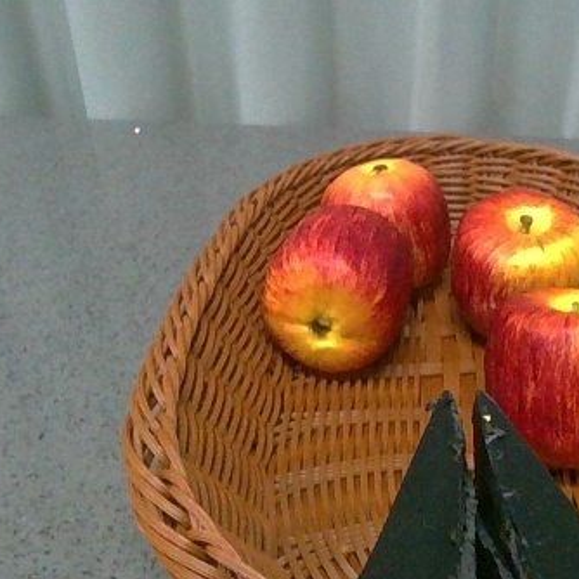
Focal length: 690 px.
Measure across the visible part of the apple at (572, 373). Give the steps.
Actual size ≈ 6.9 cm
Opposite edges: (572, 288), (572, 467)
Size in pixels = 467 − 288 = 179 px
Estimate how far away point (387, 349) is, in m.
0.311
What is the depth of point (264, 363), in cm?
30.6
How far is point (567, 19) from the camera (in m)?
0.605
